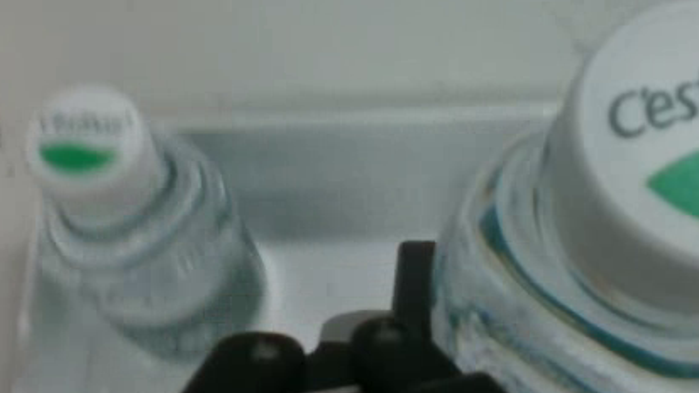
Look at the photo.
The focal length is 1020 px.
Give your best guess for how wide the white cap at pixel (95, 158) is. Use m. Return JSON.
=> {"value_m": 0.031}
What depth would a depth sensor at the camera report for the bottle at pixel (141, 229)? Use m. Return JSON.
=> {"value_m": 0.295}
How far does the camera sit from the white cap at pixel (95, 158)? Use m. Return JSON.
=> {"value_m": 0.266}
